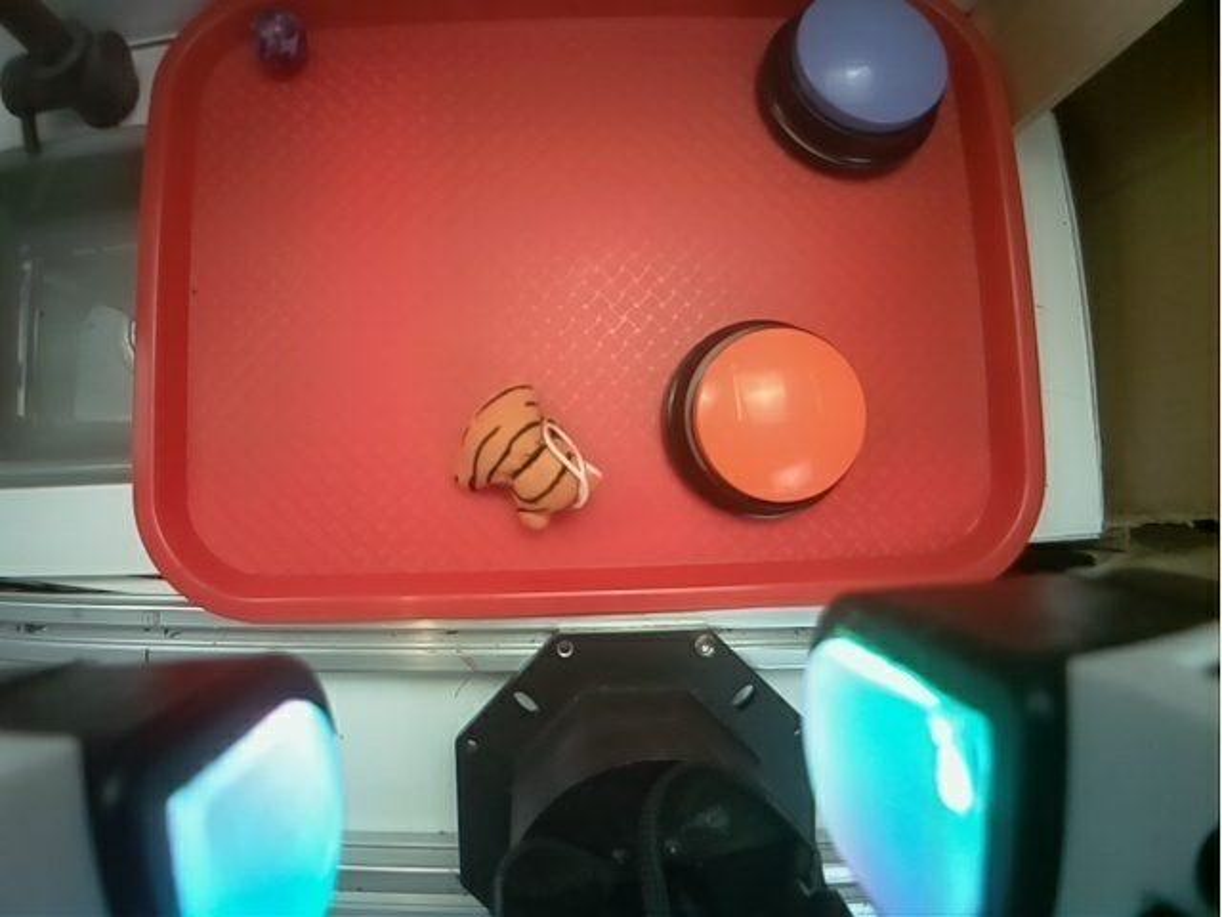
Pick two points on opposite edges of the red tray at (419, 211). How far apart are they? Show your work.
Physical span ≈ 41.0 cm
Edges: (138, 311), (1032, 311)
Apparent span = 1032 − 138 = 894 px
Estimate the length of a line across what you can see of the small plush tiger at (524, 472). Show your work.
Physical span ≈ 5.2 cm
Edges: (477, 413), (558, 513)
Apparent span = √((558 − 477)² + (513 − 413)²) = 129 px
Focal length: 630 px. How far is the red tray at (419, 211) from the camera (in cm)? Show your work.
Depth = focal length × physical span ÷ apparent span = 630 × 41.0 ÷ 894 = 28.9 cm
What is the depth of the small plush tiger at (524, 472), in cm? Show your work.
Depth = focal length × physical span ÷ apparent span = 630 × 5.2 ÷ 129 = 25.4 cm
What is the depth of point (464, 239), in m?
0.287
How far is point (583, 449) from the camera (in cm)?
28.6
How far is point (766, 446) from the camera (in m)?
0.257
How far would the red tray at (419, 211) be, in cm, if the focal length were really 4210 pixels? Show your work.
Depth = focal length × physical span ÷ apparent span = 4210 × 41.0 ÷ 894 = 193.1 cm
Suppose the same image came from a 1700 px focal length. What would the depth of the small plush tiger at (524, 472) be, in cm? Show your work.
Depth = focal length × physical span ÷ apparent span = 1700 × 5.2 ÷ 129 = 68.5 cm
